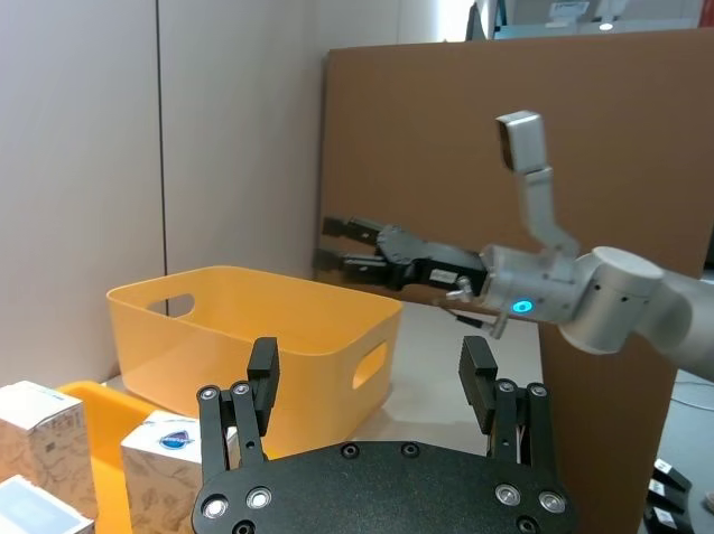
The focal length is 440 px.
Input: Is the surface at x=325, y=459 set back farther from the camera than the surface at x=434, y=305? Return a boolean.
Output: False
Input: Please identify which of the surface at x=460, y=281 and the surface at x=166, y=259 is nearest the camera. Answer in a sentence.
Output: Between the surface at x=460, y=281 and the surface at x=166, y=259, the one more in the foreground is the surface at x=460, y=281.
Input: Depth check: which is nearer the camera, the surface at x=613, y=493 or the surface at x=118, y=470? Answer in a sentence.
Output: The nearer to the camera, of the surface at x=613, y=493 and the surface at x=118, y=470, is the surface at x=118, y=470.
